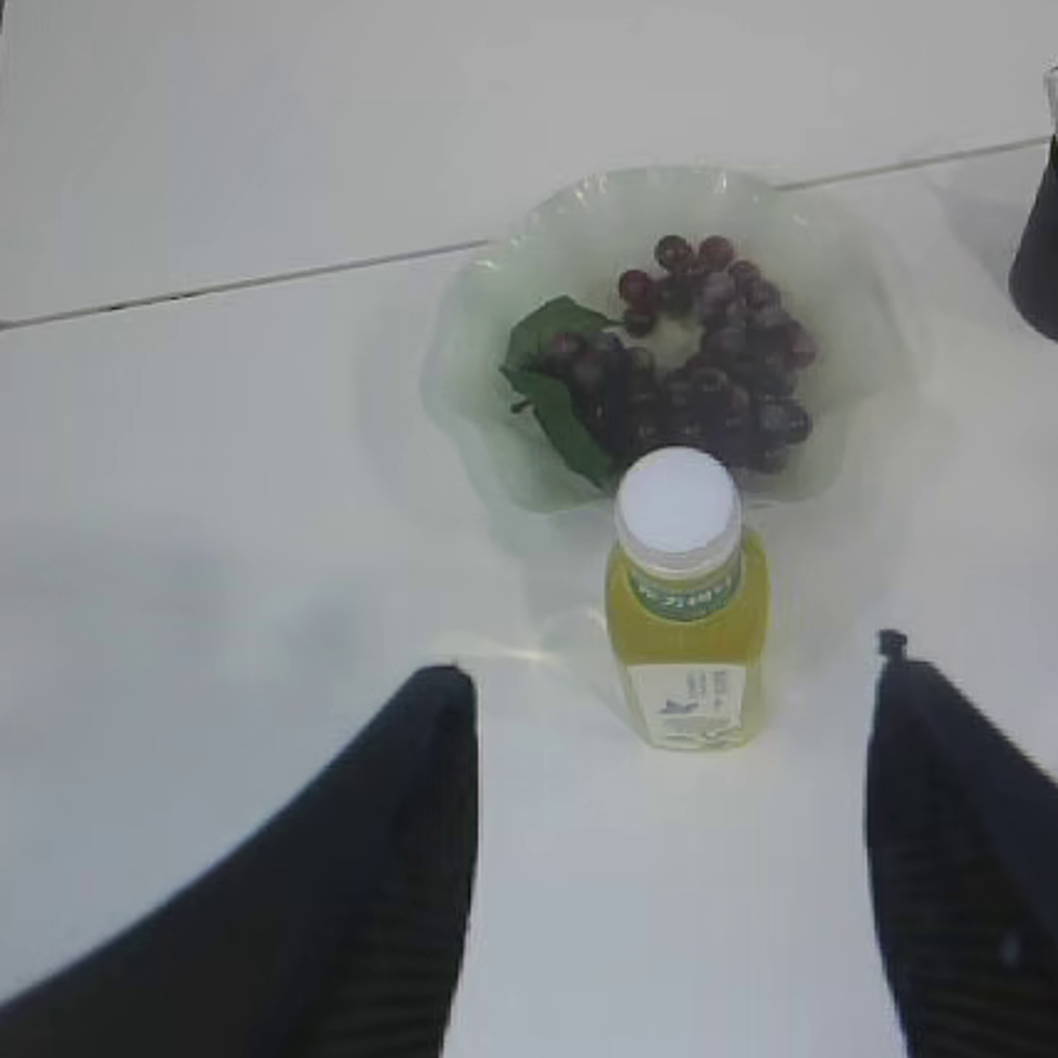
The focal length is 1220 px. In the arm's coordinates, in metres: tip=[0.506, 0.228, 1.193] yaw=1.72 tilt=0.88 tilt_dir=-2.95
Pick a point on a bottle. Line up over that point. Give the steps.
Bottle: at (687, 638)
Going straight down, the gripper lands at: (708, 1030)
Gap right in the image ≈ -0.006 m
Gap up in the image ≈ 0.117 m
Image right, in the arm's axes = (cos(yaw), sin(yaw)) = (cos(1.72), sin(1.72)) = (-0.149, 0.989)
Image up, in the arm's axes = (-sin(yaw), cos(yaw)) = (-0.989, -0.149)
Move = gap right · image right + gap up · image up = -0.006 · (-0.149, 0.989) + 0.117 · (-0.989, -0.149) = (-0.115, -0.023) m
New position = tip + move = (0.506, 0.228) + (-0.115, -0.023) = (0.391, 0.205) m
Length of the move = √((-0.115)² + (-0.023)²) = 0.117 m
Lined up before the move (within 0.02 m)? 0.117 ≥ 0.02, so no
